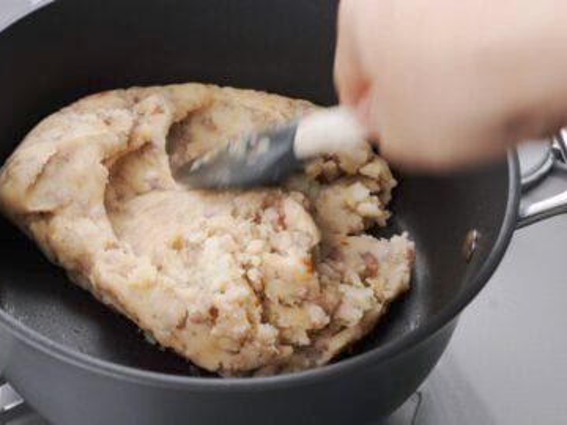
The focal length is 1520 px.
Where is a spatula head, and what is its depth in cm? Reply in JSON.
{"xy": [244, 161], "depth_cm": 68.3}
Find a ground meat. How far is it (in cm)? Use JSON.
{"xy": [210, 238], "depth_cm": 67.5}
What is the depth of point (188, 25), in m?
0.765
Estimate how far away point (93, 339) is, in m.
0.698
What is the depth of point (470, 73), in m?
0.525
